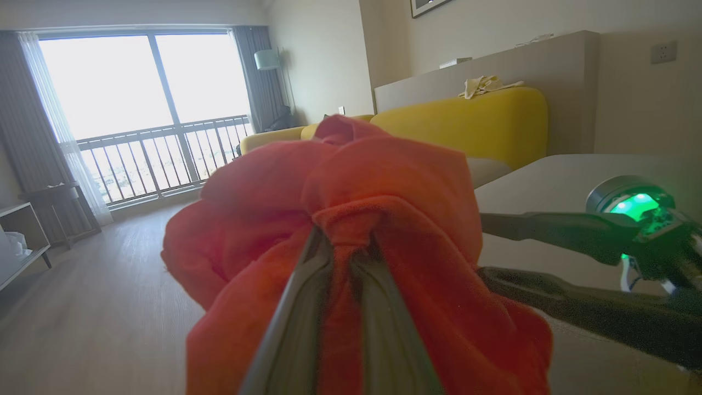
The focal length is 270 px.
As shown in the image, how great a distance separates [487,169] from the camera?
1165mm

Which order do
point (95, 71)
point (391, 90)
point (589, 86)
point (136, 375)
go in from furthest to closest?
1. point (95, 71)
2. point (391, 90)
3. point (589, 86)
4. point (136, 375)

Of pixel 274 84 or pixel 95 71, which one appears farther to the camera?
pixel 274 84

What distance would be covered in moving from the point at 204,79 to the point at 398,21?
2.396 meters

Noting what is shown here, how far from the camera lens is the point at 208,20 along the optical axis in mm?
3020

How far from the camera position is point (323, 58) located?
2764mm

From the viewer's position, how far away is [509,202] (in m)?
0.680

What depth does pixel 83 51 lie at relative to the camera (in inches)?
100.98

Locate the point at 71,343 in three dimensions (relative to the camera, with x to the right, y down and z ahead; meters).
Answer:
(-1.115, 0.618, 1.015)

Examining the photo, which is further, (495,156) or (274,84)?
(274,84)

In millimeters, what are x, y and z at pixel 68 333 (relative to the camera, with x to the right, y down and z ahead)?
(-1199, 614, 1083)

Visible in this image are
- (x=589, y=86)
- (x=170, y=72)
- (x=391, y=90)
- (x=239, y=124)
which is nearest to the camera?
(x=589, y=86)

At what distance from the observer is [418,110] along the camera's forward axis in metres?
1.683

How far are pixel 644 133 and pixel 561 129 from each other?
0.343 meters

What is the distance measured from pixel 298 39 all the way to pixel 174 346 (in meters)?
3.070

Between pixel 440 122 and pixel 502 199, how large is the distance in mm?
934

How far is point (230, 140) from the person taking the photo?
3.537 metres

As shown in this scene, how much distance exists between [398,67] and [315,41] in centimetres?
99.2

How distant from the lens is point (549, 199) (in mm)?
672

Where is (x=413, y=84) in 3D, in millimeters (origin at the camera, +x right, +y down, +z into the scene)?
(468, -763, 1953)

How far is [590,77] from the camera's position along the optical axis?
1212 mm

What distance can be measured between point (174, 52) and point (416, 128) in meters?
3.023
